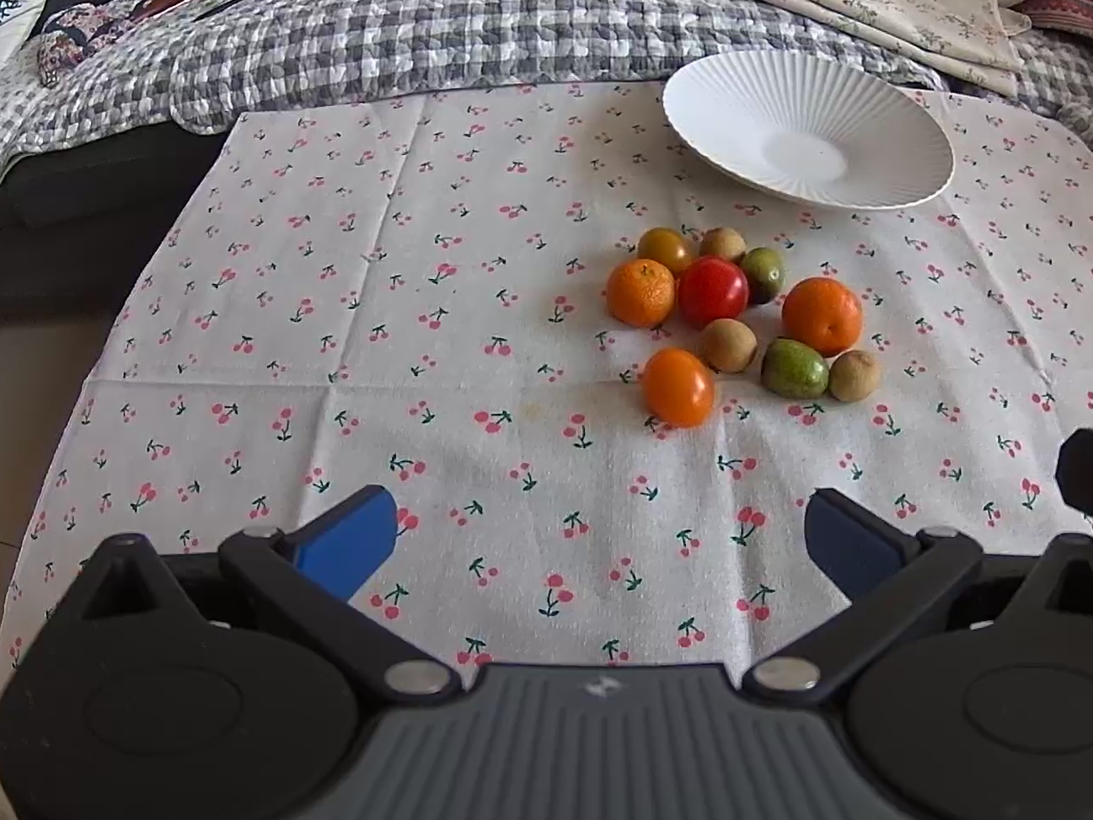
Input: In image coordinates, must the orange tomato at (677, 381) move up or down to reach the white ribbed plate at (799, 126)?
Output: up
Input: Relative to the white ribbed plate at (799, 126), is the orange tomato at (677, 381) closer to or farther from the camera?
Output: closer
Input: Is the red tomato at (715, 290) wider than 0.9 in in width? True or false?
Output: true
